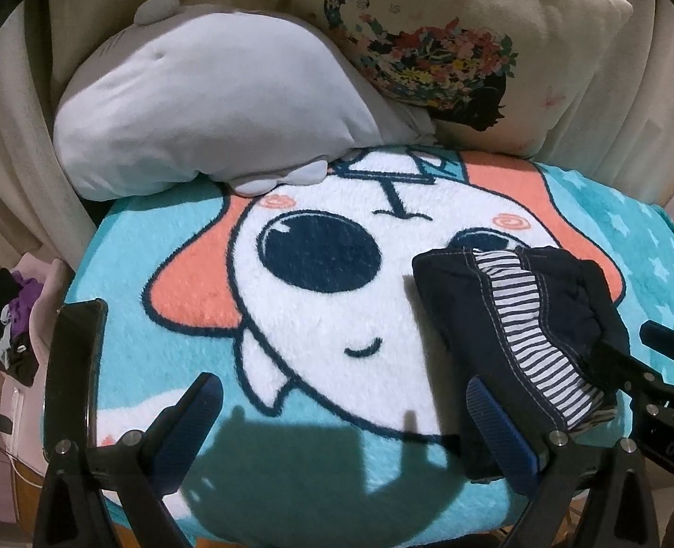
relative depth the spot at pixel (250,234) wrt the spot at pixel (268,448): 4 inches
relative depth the spot at pixel (482,120) wrt the spot at pixel (313,516): 6 inches
relative depth the spot at pixel (457,118) wrt the spot at pixel (372,508): 6 inches
range the spot at pixel (313,516) to the spot at pixel (268,448): 2 inches
the spot at pixel (491,384) range from camera: 3 inches
